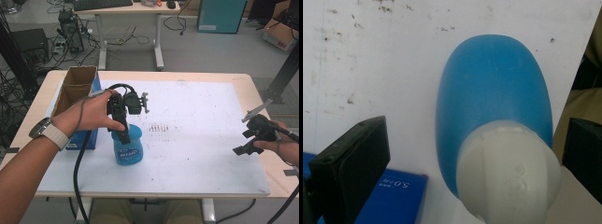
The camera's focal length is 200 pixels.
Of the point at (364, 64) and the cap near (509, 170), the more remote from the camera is the point at (364, 64).
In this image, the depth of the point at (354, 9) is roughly 22.7 centimeters.
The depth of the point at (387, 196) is 21.9 centimeters.
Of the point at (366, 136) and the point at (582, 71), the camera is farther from the point at (582, 71).
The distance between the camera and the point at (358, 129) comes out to 8.0 centimeters.
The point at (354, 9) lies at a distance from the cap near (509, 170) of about 25.0 centimeters.
